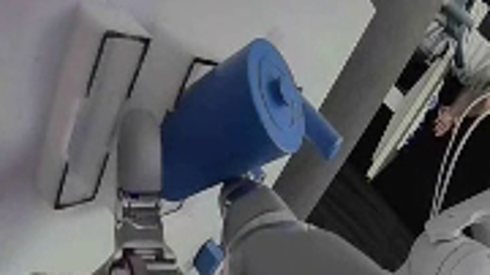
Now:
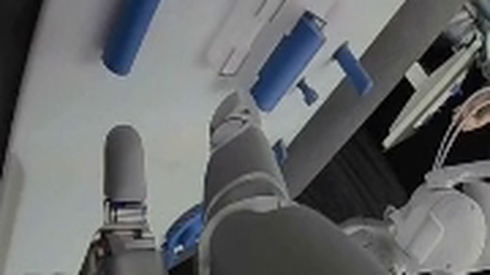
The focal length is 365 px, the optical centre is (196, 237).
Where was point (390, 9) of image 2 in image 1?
[356, 32]
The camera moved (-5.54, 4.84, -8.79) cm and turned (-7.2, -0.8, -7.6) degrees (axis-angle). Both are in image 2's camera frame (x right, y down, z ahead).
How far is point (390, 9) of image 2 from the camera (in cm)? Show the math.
Same point in image 1: (356, 32)
Lens distortion: too large to triangulate
Depth: about 33.1 cm
